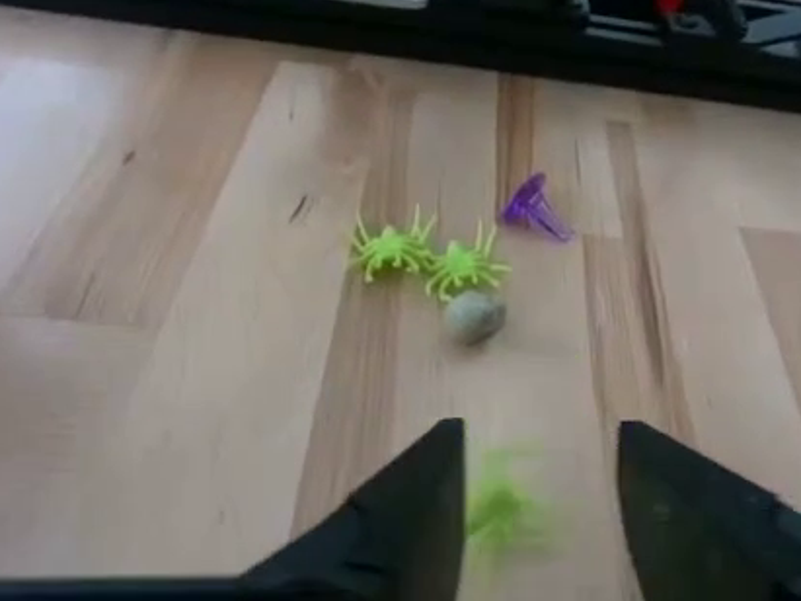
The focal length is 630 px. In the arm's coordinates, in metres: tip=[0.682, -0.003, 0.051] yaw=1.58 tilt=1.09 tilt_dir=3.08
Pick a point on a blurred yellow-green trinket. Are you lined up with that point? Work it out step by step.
Blurred yellow-green trinket: at (501, 508)
Where the gripper would land if it went straight down: (509, 547)
Gap right in the image ~ -0.002 m
Gap up in the image ~ 0.009 m
Image right, in the arm's axes = (cos(yaw), sin(yaw)) = (cos(1.58), sin(1.58)) = (-0.009, 1.000)
Image up, in the arm's axes = (-sin(yaw), cos(yaw)) = (-1.000, -0.009)
Move = gap right * image right + gap up * image up = -0.002 * (-0.009, 1.000) + 0.009 * (-1.000, -0.009) = (-0.009, -0.002) m
Goal = tip + move = (0.682, -0.003) + (-0.009, -0.002) = (0.673, -0.005) m
Length of the move = sqrt((-0.009)**2 + (-0.002)**2) = 0.009 m
Lined up (within 0.02 m)? 0.009 < 0.02, so yes
